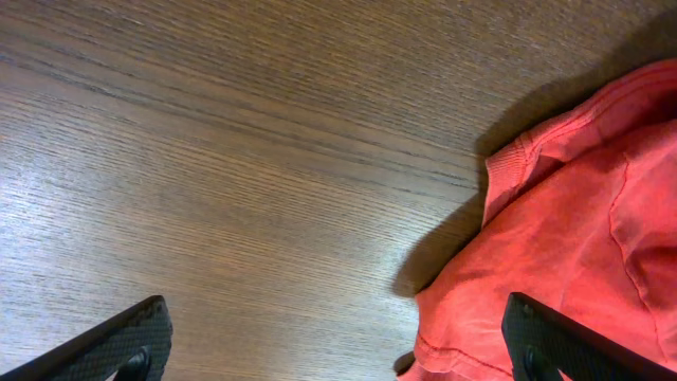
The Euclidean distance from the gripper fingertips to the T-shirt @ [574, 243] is 15 cm.
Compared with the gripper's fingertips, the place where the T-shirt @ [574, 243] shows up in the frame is higher.
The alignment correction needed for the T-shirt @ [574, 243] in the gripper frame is 12 cm right and 3 cm down.
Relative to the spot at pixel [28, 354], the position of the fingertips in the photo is higher.
